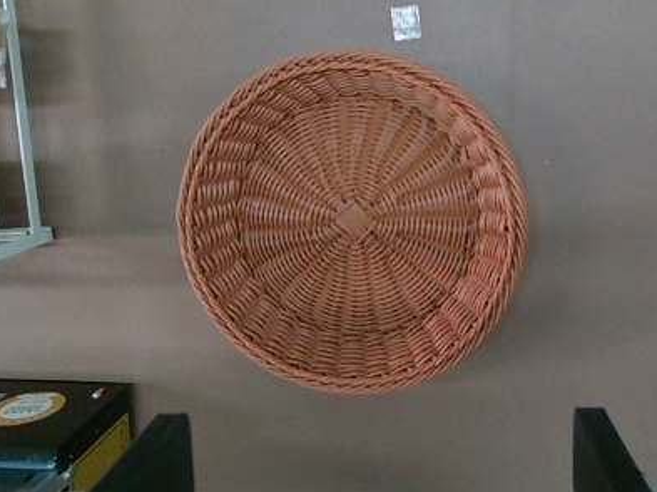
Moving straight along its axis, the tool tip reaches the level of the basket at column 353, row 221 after 0.420 m.
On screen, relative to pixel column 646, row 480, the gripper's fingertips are higher.
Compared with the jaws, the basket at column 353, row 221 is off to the left.
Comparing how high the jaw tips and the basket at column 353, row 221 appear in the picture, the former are lower.
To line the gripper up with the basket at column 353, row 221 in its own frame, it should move 0.051 m to the left and 0.053 m down.
